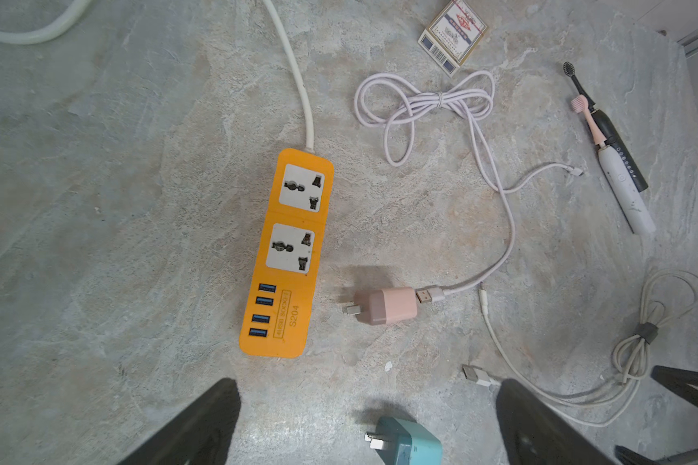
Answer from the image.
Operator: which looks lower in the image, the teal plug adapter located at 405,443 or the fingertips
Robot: the teal plug adapter located at 405,443
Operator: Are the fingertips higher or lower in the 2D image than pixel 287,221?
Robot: lower
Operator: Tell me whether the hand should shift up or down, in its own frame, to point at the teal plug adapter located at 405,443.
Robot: down
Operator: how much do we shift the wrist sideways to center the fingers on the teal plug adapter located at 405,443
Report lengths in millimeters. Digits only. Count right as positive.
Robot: 29
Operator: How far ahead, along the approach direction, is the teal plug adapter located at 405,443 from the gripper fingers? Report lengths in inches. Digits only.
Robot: 2.2
